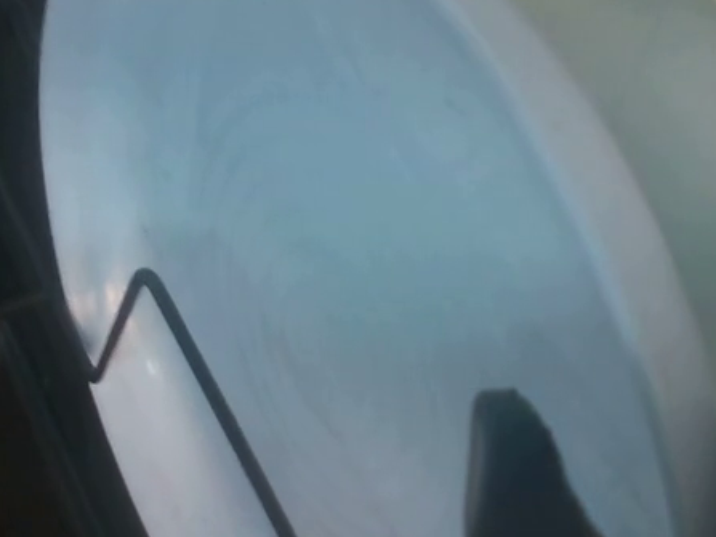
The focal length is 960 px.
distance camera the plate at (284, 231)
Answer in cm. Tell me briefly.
Looks like 19.0 centimeters.
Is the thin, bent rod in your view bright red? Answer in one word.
No
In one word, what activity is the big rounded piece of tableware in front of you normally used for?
Eating
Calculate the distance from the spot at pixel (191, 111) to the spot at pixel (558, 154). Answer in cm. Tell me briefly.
That's roughly 10.5 centimeters.
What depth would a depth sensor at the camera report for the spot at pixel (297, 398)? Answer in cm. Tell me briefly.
Roughly 20.4 centimeters.
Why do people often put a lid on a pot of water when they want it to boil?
A lid traps heat, so the water boils sooner.
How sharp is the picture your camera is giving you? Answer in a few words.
Soft and somewhat blurry
